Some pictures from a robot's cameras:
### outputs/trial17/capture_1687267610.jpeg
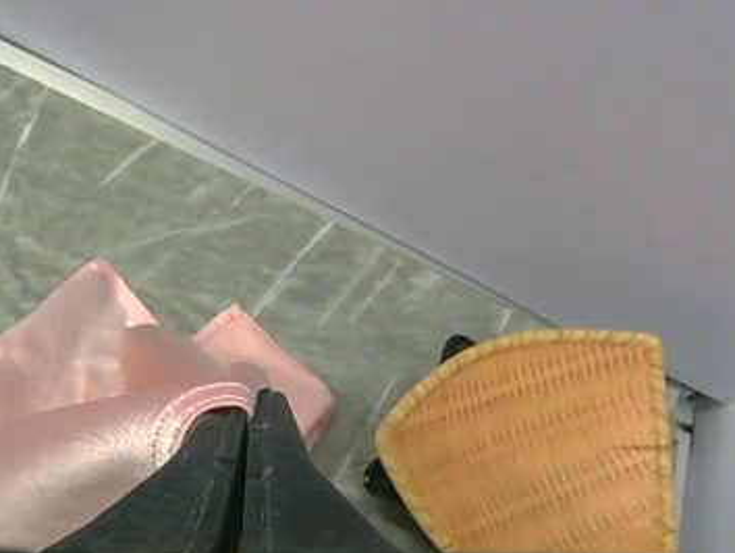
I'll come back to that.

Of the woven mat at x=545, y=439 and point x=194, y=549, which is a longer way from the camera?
Probably the woven mat at x=545, y=439.
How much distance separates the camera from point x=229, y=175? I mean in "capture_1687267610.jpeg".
That's 24.9 inches.
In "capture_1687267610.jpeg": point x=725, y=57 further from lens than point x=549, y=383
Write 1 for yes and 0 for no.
0
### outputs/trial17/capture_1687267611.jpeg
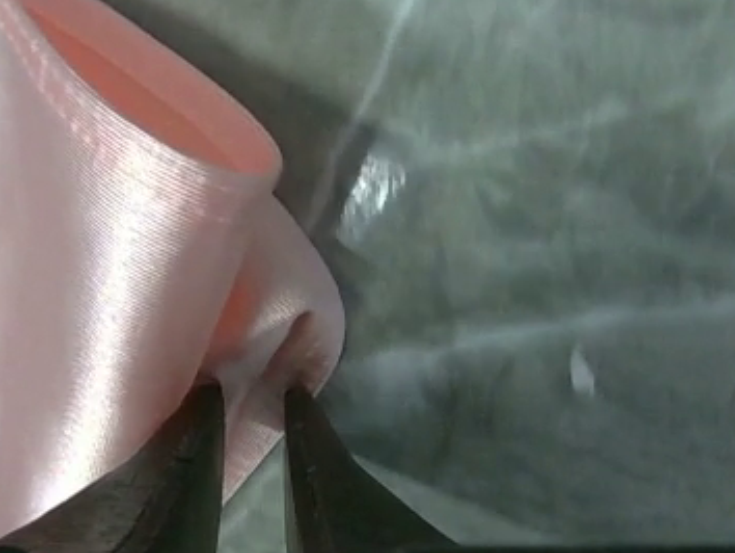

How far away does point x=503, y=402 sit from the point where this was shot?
Maybe 5.3 inches.
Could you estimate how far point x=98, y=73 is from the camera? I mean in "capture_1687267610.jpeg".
I'd say 24.4 inches.
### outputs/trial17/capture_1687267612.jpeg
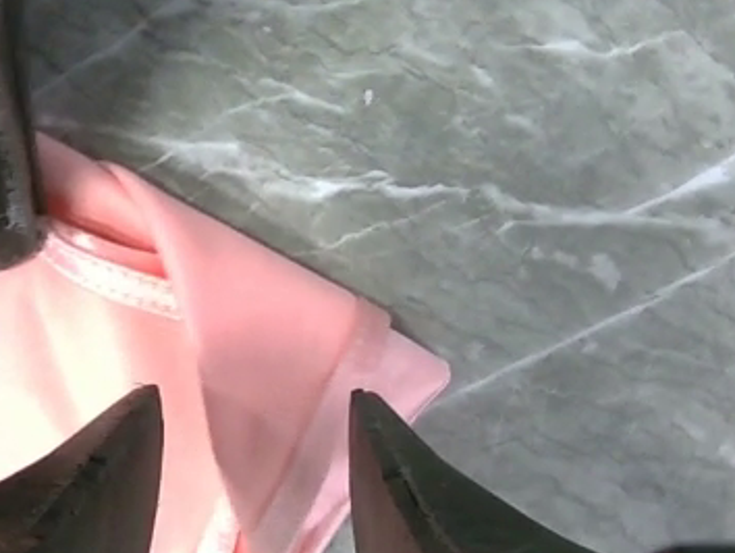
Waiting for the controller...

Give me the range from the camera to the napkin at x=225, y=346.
It's about 6.5 inches away.
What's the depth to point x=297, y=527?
Its depth is about 6.8 inches.
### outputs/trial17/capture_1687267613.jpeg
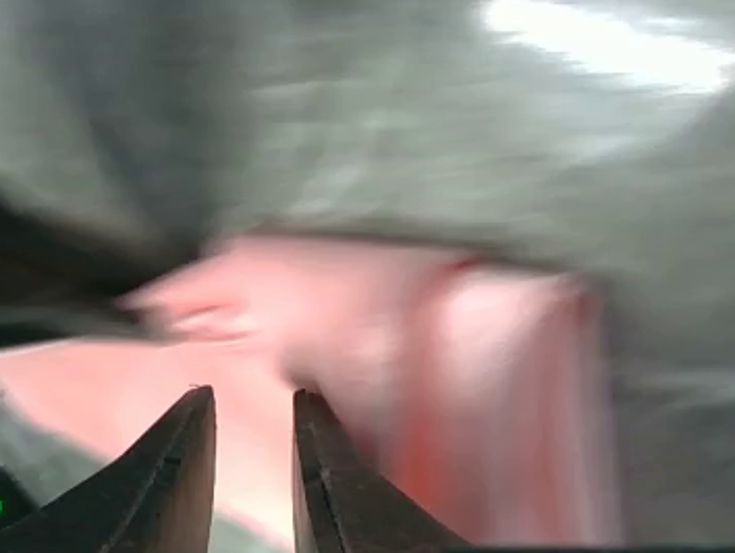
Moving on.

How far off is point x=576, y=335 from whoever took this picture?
About 4.8 inches from the camera.
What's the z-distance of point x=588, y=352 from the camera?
Point x=588, y=352 sits about 4.9 inches away.
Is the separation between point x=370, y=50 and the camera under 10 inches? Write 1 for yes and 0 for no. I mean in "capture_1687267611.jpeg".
1
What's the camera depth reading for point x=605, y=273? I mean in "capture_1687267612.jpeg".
7.5 inches from the camera.
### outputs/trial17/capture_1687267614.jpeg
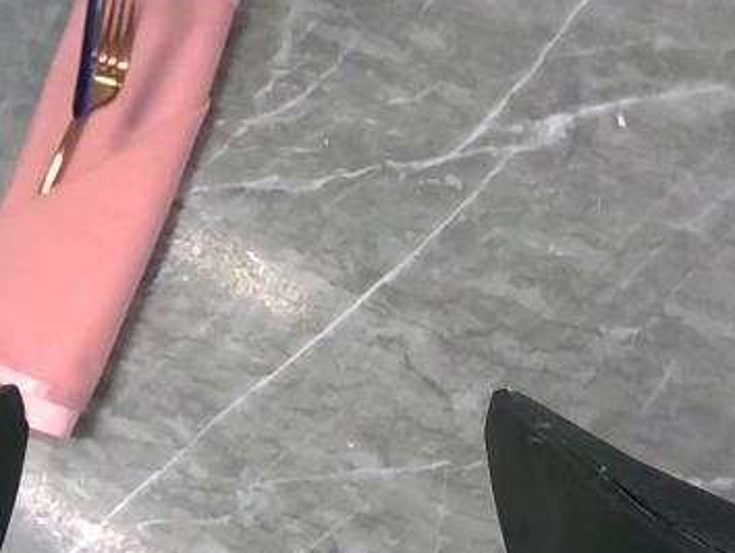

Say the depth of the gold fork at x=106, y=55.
Looks like 16.3 inches.
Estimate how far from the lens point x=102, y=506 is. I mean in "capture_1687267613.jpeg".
It's 3.4 inches away.
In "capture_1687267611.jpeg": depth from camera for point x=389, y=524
Somewhere near 3.3 inches.
